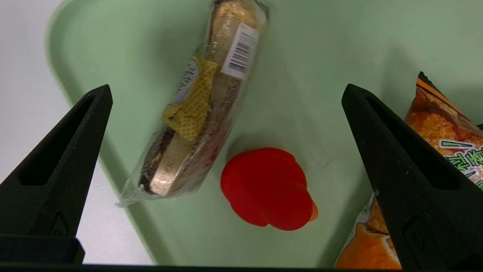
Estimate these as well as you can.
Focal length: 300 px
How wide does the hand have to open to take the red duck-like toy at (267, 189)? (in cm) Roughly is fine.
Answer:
4 centimetres.
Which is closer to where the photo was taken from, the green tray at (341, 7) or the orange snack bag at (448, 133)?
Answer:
The orange snack bag.
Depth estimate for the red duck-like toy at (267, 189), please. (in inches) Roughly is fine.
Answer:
6 inches.
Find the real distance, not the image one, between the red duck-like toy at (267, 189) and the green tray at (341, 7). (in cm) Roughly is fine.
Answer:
11 centimetres.
